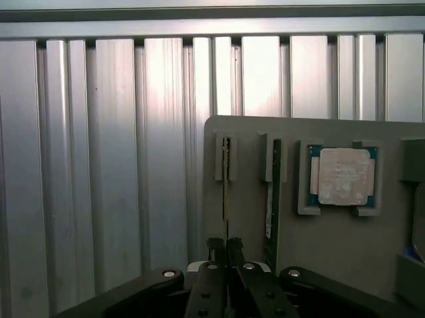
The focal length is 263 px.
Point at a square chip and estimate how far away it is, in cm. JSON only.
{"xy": [343, 175], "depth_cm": 19.5}
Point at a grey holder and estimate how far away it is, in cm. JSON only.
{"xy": [332, 252], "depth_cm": 21.0}
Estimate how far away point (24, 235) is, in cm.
21.5
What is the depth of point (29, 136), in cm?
21.3
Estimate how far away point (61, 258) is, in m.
0.216
